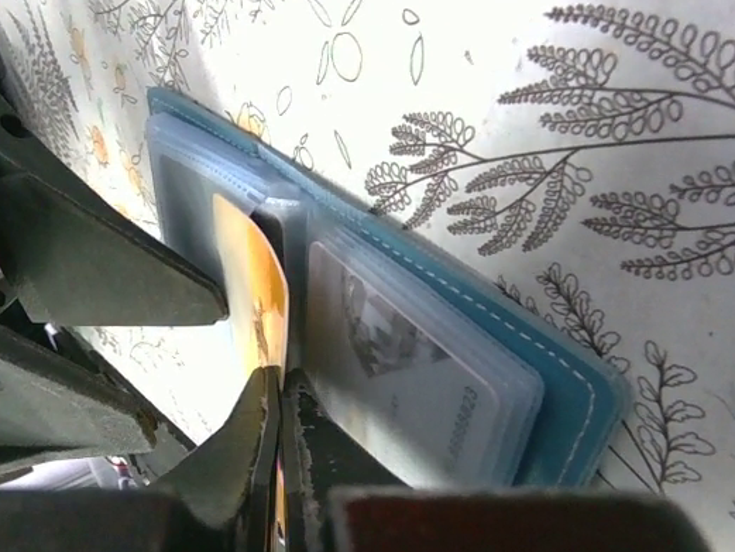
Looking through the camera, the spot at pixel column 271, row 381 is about 12.8 centimetres away.
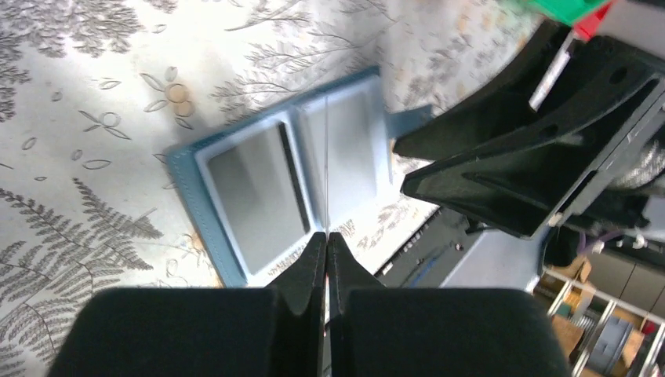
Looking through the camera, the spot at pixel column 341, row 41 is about 21.7 centimetres away.
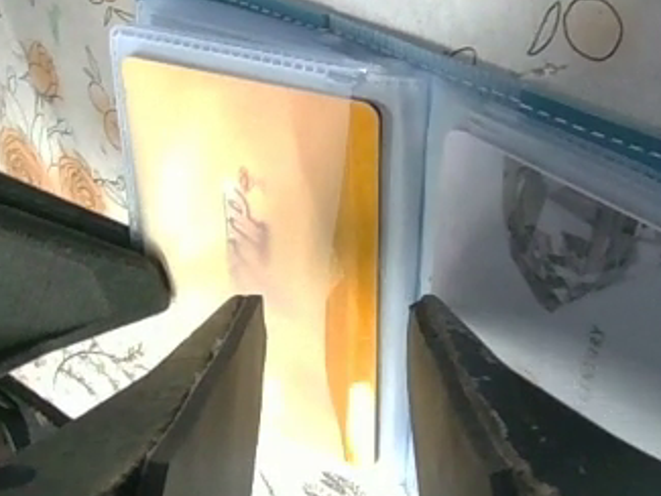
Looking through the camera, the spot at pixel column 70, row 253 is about 17.8 centimetres away.
